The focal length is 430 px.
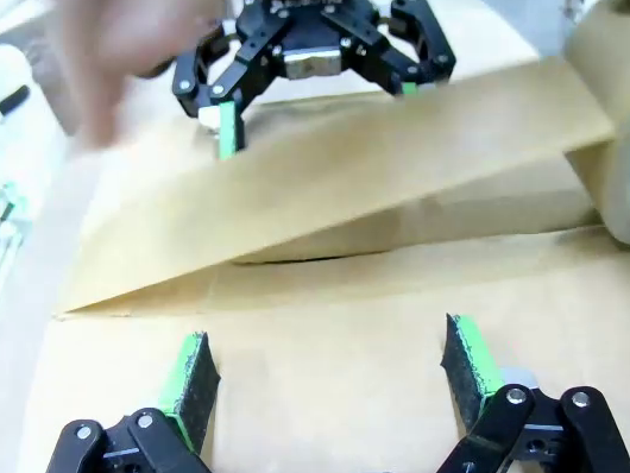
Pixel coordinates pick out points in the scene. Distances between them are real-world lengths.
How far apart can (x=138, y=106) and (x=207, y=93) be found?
0.313 metres

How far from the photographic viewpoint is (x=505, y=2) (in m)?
2.665

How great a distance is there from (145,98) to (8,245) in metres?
0.322

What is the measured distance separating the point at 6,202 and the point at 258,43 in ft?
1.794

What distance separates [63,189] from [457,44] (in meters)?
0.513

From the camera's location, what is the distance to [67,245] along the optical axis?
348mm

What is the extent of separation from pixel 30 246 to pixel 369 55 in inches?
13.55

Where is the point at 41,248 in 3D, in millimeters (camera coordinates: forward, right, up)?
(348, -254, -12)

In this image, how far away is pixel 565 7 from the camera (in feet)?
8.641

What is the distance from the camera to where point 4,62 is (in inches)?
16.93

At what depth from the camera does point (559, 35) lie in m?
2.320

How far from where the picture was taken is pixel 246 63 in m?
0.209

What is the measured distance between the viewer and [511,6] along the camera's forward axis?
2.621m

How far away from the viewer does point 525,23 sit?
7.928 ft

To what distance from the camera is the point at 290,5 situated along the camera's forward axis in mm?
224

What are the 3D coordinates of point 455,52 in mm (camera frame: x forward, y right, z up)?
(510, 183, 238)

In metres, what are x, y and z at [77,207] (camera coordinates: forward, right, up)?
(0.378, -0.230, 0.028)

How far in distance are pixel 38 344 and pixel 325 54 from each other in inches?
11.61
